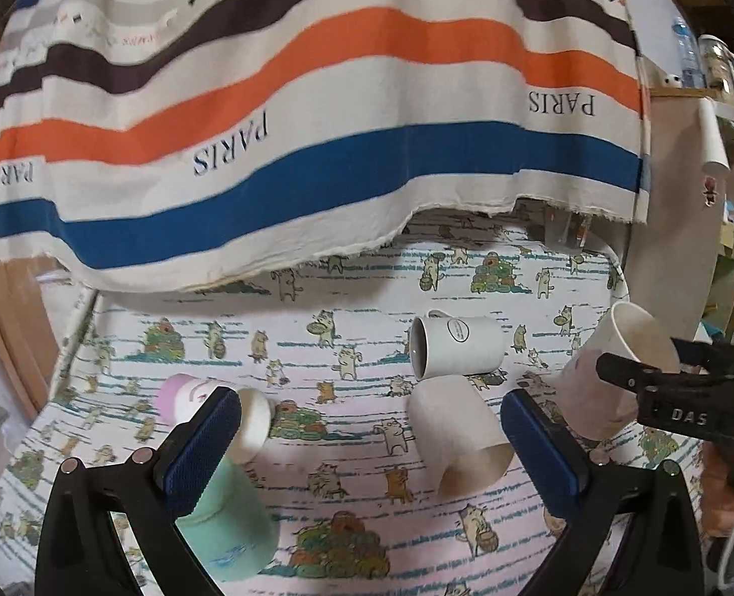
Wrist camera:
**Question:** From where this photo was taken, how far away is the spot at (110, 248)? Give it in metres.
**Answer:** 0.282 metres

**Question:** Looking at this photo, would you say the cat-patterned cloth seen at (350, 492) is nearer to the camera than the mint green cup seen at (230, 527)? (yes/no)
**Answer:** no

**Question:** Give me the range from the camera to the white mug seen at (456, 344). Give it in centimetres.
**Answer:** 35.3 centimetres

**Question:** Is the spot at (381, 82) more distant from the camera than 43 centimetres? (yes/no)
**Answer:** no

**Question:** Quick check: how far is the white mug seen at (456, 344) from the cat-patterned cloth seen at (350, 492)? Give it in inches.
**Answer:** 8.1 inches

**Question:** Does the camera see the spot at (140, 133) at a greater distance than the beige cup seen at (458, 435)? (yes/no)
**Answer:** yes

